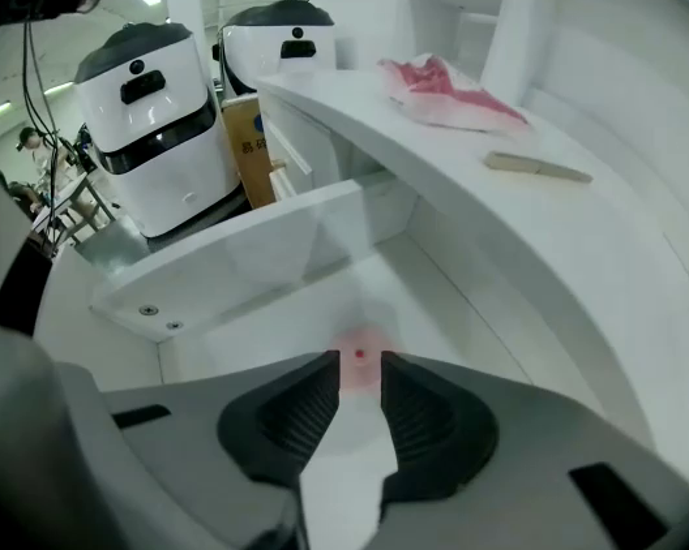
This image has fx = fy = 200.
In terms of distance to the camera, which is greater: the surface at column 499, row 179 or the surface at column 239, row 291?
the surface at column 239, row 291
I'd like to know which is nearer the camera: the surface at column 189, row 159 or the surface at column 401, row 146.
the surface at column 401, row 146
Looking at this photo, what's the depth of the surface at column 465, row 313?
17.0 cm
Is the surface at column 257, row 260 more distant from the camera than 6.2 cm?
yep
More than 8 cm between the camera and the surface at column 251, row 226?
yep
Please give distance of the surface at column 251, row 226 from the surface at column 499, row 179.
13.6 cm
